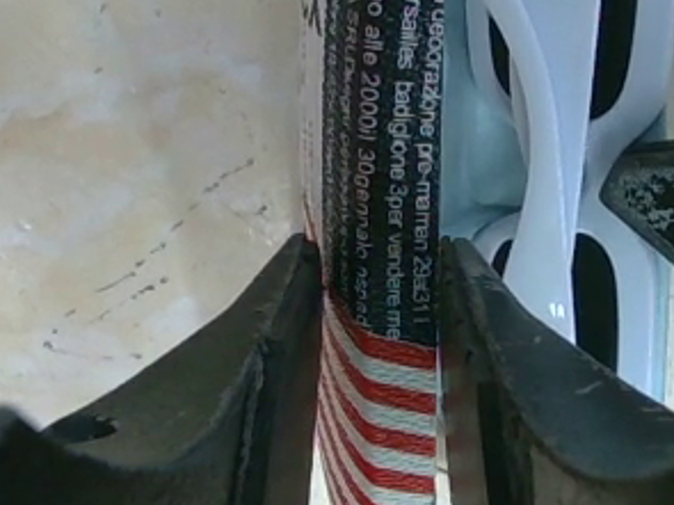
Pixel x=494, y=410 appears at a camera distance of 8.2cm.
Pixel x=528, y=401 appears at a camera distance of 8.4cm.
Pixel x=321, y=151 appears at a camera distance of 14.1cm.
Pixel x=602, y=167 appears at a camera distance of 19.0cm.
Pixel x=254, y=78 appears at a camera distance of 20.1cm.
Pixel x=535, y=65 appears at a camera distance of 16.7cm.
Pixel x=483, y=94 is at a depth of 18.2cm.
